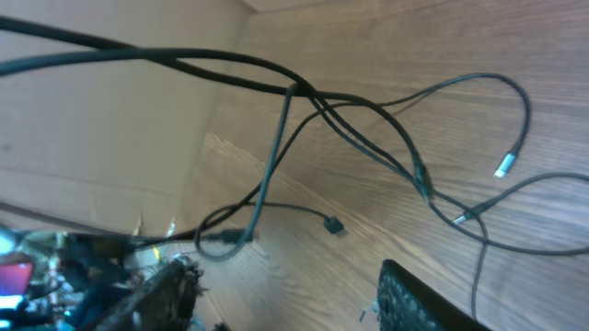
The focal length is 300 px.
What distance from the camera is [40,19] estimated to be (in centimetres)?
64.7

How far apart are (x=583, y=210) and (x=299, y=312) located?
411 millimetres

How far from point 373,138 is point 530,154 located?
0.206 m

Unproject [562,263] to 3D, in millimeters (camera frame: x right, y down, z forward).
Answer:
(267, 98, 291)

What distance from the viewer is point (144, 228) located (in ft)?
3.012

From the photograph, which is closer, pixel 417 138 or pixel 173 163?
pixel 417 138

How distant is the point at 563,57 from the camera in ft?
1.072

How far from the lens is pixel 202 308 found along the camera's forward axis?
0.738 m

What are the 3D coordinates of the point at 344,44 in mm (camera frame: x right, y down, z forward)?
(103, -232, 579)

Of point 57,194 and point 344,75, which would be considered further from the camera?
point 57,194

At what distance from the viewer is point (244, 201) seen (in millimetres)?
703

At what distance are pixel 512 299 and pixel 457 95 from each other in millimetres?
252

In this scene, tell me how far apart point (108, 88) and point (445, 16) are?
0.770 metres

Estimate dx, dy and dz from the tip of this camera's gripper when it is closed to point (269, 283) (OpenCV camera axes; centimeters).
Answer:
(-4.4, 20.1, 49.0)

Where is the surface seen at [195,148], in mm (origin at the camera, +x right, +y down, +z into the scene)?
(-305, -49, 945)

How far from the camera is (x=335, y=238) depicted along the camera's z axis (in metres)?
0.495

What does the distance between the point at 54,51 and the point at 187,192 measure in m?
0.487

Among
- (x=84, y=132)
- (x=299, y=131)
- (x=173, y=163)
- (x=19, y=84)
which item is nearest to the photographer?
(x=299, y=131)

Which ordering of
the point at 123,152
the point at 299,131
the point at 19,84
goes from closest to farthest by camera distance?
the point at 299,131 < the point at 19,84 < the point at 123,152

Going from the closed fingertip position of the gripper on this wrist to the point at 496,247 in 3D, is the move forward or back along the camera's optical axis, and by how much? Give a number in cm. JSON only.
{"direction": "forward", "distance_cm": 23.7}

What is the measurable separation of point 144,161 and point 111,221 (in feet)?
0.641

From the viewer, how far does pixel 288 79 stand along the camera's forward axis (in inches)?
26.97

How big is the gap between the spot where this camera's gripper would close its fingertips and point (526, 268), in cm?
33.5

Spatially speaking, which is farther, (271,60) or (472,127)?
(271,60)

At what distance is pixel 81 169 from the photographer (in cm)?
77.6

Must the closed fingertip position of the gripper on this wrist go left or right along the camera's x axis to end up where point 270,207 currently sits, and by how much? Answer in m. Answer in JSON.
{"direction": "left", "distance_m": 0.046}

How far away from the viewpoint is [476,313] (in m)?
0.332
